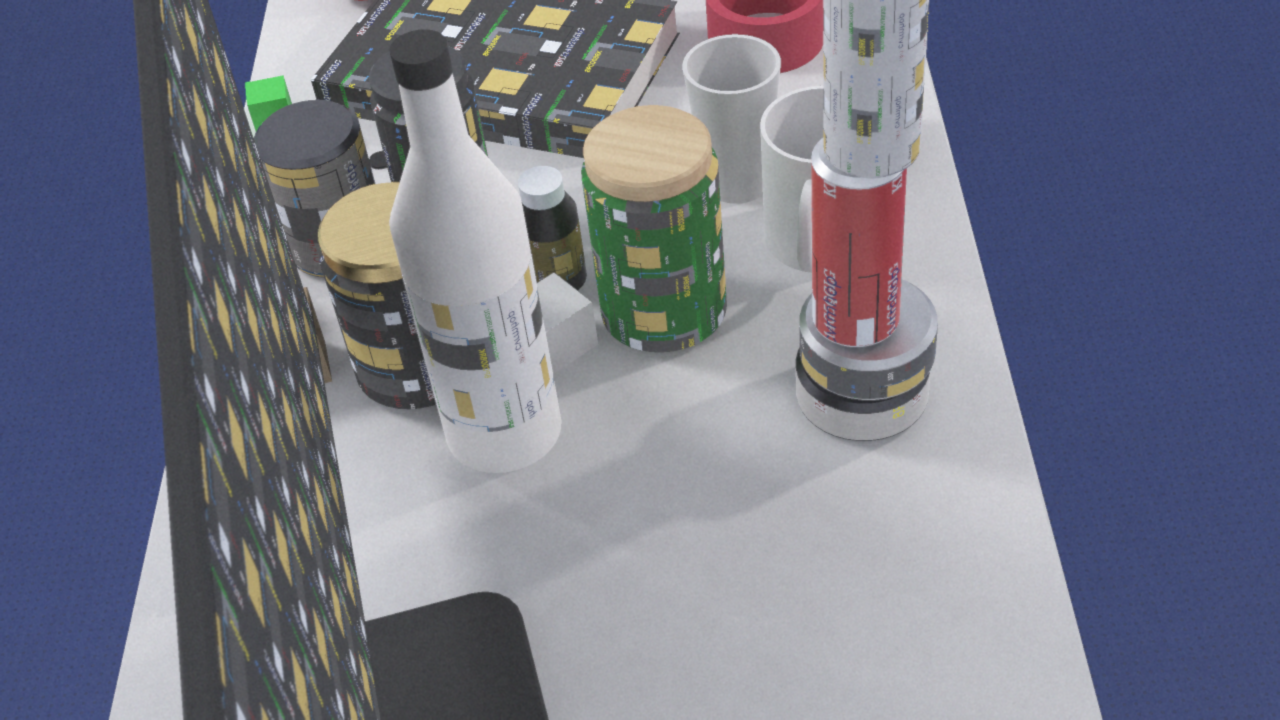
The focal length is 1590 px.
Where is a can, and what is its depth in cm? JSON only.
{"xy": [856, 253], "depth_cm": 90.3}
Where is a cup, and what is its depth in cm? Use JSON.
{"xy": [733, 108], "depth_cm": 109.5}
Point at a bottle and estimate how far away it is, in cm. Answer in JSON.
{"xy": [469, 275], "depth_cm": 88.7}
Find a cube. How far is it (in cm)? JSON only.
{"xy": [266, 98], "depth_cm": 125.5}
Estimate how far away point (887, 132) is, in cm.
83.9
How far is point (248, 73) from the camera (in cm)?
274.6
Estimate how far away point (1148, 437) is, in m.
2.033
